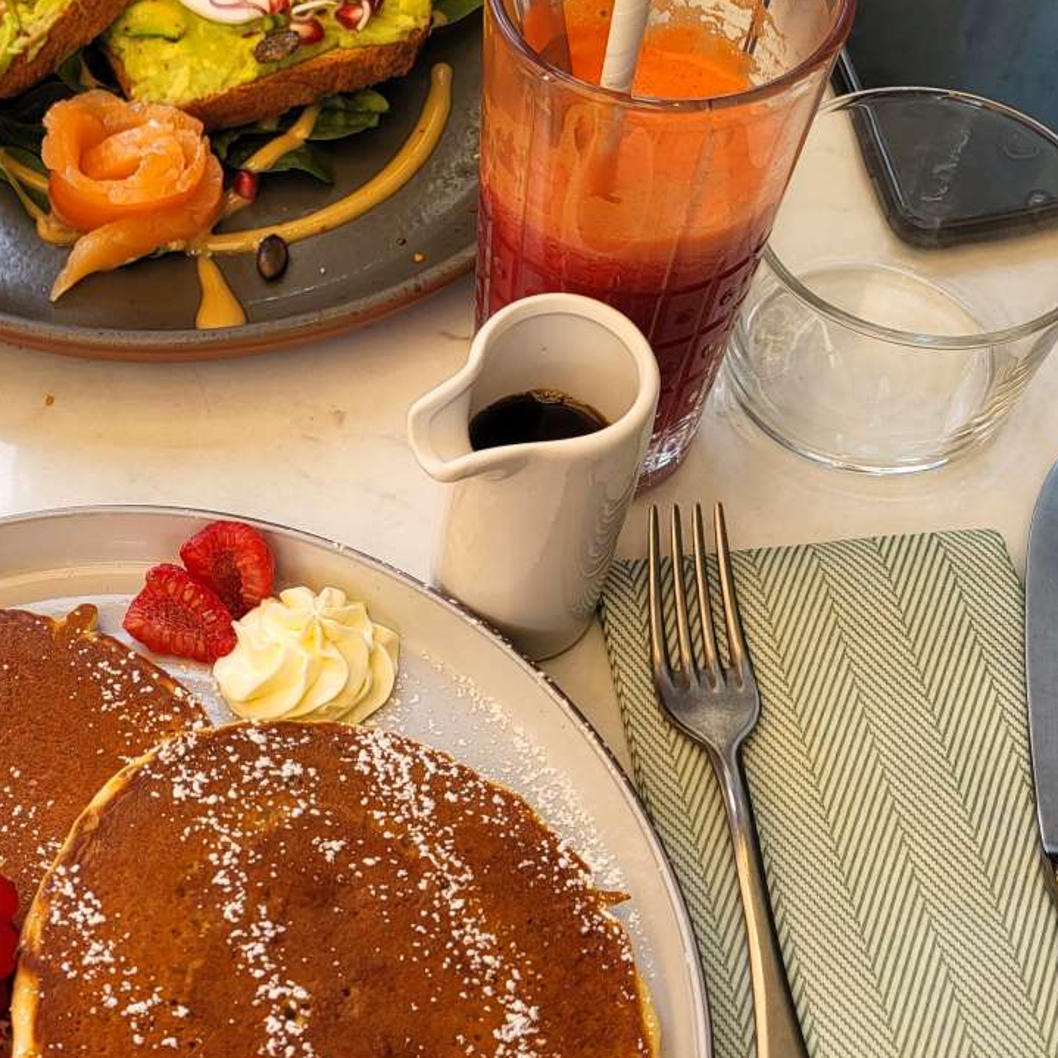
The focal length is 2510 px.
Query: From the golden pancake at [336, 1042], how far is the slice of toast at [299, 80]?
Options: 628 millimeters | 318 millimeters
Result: 318 millimeters
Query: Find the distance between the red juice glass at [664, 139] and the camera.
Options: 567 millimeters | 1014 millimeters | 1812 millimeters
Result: 567 millimeters
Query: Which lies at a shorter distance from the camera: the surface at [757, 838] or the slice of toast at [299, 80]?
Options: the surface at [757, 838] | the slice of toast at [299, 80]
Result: the surface at [757, 838]
